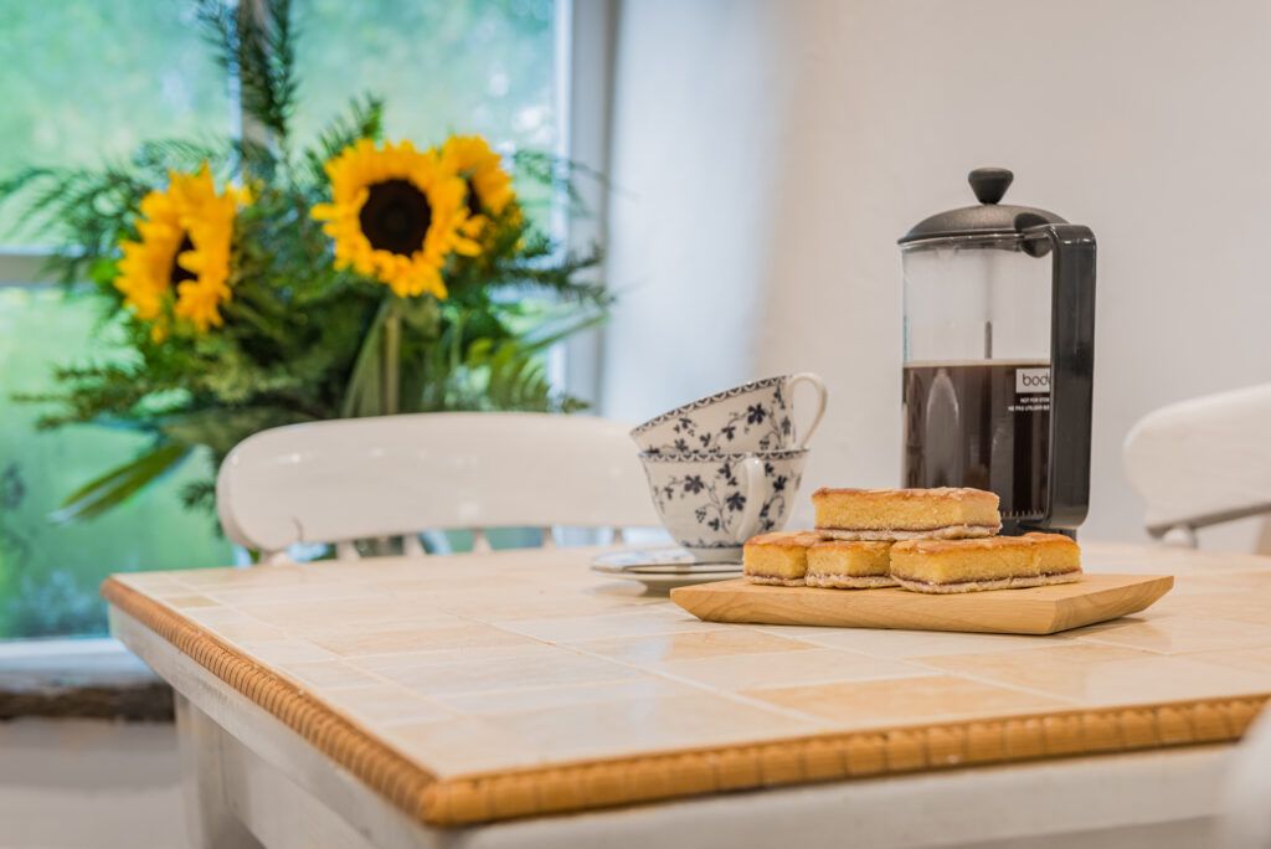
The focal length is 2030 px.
- What's the z-distance of the white teacup at column 734, row 420 from the camera?
- 116.6 centimeters
- If you measured the longest edge of the white teacup at column 734, row 420 and of the french press coffee maker, which would be greater?
- The french press coffee maker
- How far does the black plastic lid extend at its longest?
- 9.4 centimeters
- Okay, and how long is the caramel shortbread square at column 972, row 565?
- 9.2 centimeters
